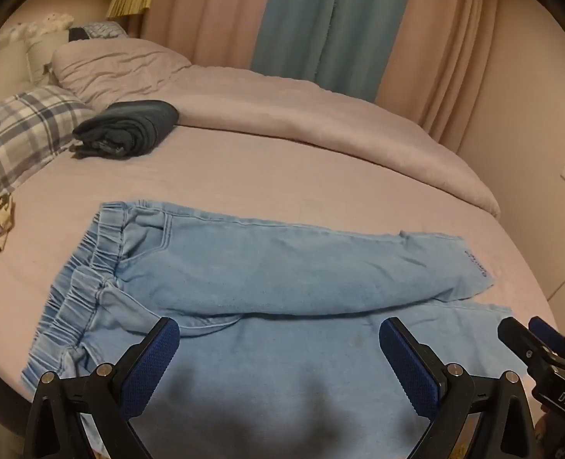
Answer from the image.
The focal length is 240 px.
- How much distance separates the camera from the spot at (x=250, y=413)?
- about 5.9 inches
- Which is more close to camera, the spot at (x=145, y=367) or the spot at (x=385, y=403)?
- the spot at (x=145, y=367)
- Which is closer to the camera if you compare the spot at (x=378, y=333) and the spot at (x=413, y=108)?
- the spot at (x=378, y=333)
- What distance is there between the spot at (x=385, y=403) and the spot at (x=250, y=413)?
- about 4.7 inches
- If you measured straight from the spot at (x=114, y=318) to the spot at (x=145, y=367) with a ruler, what would you get?
- about 5.8 inches
- Camera distance of the spot at (x=114, y=318)?
- about 6.6 inches
- Estimate, in the real 3D scene, the distance from the spot at (x=344, y=317) to the spot at (x=413, y=108).
- about 60.3 inches
- How far off is the spot at (x=344, y=317) from whoever took this picture?
- about 9.3 inches
